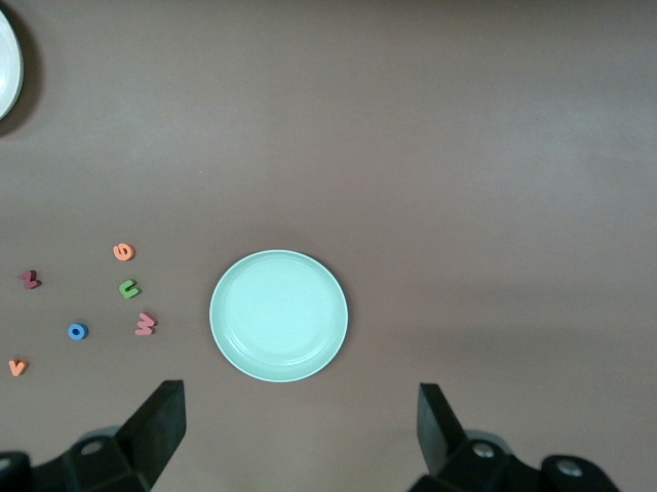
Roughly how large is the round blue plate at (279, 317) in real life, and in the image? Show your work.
Real size ≈ 19.9 cm
Edge pixels: (209, 316), (347, 316)
Size in pixels = 347 - 209 = 138 px
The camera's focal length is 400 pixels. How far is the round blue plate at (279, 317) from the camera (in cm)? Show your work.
Distance = focal length * real size / size in pixels = 400 * 19.9 / 138 = 57.7 cm
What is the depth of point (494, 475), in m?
0.095
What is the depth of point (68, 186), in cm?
57.2
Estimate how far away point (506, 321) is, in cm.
59.0
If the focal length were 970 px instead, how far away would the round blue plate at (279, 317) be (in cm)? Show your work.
Distance = focal length * real size / size in pixels = 970 * 19.9 / 138 = 139.9 cm
